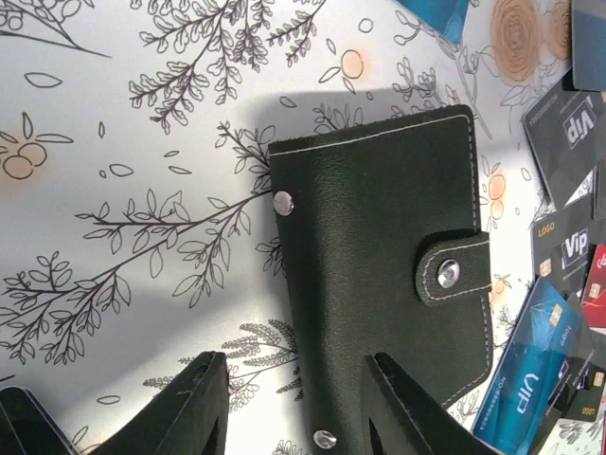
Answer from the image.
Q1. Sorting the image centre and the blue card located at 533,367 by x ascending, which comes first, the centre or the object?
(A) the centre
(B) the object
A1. A

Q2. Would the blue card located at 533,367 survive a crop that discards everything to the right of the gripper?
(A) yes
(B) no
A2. B

